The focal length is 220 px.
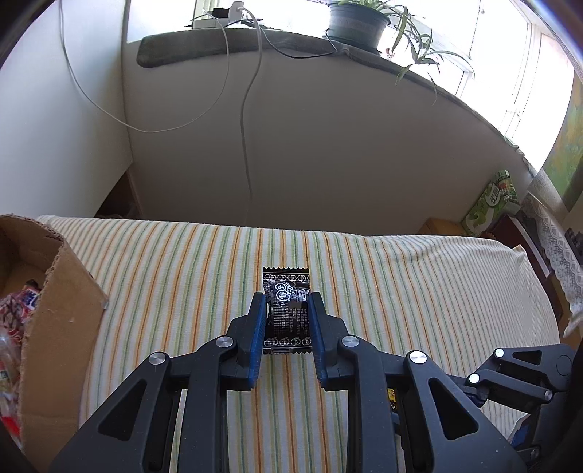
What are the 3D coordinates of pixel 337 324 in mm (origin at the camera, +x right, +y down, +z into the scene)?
(22, 36, 91)

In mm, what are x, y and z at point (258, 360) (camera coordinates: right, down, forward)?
(-11, 47, 79)

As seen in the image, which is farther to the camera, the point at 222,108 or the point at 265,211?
the point at 265,211

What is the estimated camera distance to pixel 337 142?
471 mm

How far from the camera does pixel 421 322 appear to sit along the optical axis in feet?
0.50

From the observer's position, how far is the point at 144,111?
0.36 m

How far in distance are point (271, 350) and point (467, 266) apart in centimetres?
24.6

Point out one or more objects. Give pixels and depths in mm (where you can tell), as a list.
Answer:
- open cardboard box (47, 309)
- potted plant (357, 26)
- striped tablecloth (400, 291): 170 mm
- black snack packet (287, 312): 118 mm

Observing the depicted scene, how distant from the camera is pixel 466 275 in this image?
19.4 centimetres

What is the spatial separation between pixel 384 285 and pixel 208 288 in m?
0.14

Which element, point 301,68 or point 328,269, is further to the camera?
point 301,68

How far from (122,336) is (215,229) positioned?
0.12m

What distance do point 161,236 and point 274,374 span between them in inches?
5.41

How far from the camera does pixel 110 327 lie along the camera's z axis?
109mm

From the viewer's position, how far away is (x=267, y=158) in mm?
490

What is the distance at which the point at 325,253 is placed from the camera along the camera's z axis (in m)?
0.18

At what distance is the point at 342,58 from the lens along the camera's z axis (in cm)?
32.7

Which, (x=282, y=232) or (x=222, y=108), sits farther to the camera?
(x=222, y=108)
